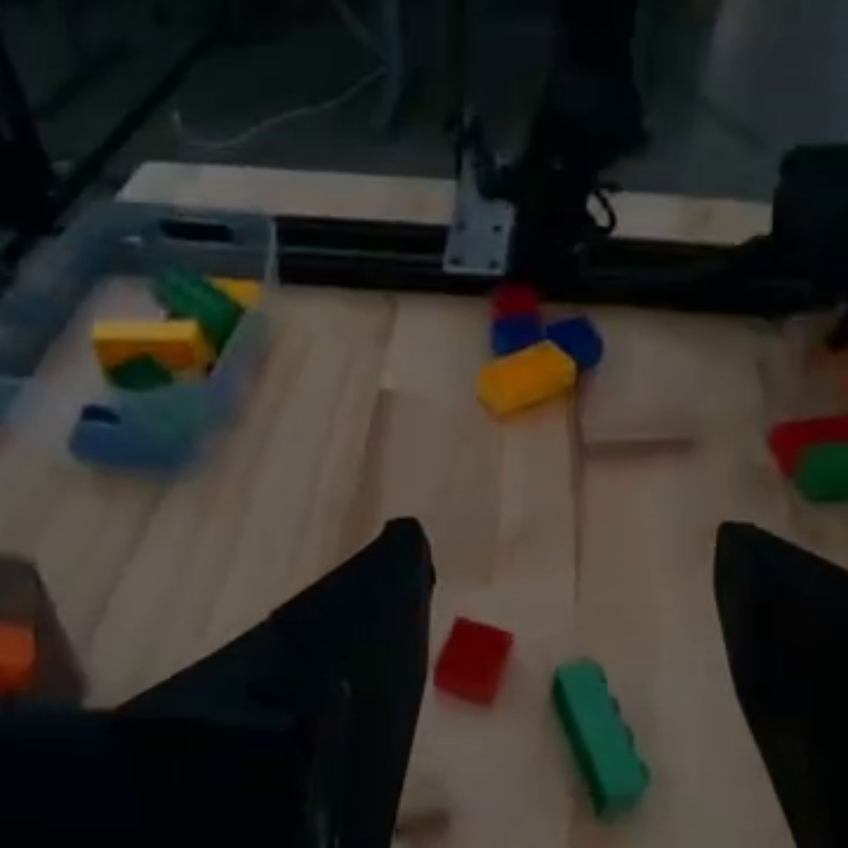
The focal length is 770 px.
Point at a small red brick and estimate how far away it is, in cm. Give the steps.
Location: (474, 656)
Endpoints: (461, 695), (484, 626)
Size in the image = √((484 - 461)² + (695 - 626)²) = 73 px
Actual size ≈ 3.5 cm
Depth = focal length · actual size / size in the image = 770 · 3.5 / 73 = 36.9 cm
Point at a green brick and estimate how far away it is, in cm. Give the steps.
Location: (615, 773)
Endpoints: (572, 747), (627, 725)
Size in the image = √((627 - 572)² + (747 - 725)²) = 59 px
Actual size ≈ 2.7 cm
Depth = focal length · actual size / size in the image = 770 · 2.7 / 59 = 35.2 cm
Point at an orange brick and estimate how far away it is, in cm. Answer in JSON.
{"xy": [3, 646], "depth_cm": 35.4}
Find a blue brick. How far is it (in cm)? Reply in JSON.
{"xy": [573, 333], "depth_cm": 55.9}
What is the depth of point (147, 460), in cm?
46.7
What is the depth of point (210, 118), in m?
2.620
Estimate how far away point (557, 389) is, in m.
0.538
